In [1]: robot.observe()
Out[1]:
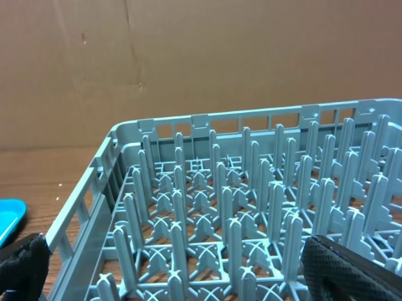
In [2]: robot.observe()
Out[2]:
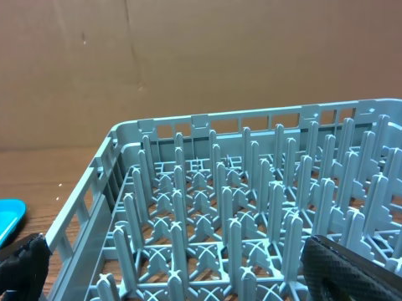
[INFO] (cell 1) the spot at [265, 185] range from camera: 13.3 inches.
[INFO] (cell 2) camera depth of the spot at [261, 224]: 14.5 inches.
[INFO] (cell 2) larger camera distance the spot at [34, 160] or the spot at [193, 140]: The spot at [34, 160].
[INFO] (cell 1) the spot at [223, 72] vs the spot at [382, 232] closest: The spot at [382, 232].
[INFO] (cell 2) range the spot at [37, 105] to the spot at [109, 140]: 14.9 inches.
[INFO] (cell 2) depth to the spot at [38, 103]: 23.4 inches.
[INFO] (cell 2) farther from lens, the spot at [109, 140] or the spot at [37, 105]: The spot at [37, 105].
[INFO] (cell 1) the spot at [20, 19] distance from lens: 20.4 inches.
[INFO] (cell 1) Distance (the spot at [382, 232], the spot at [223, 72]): 15.5 inches.
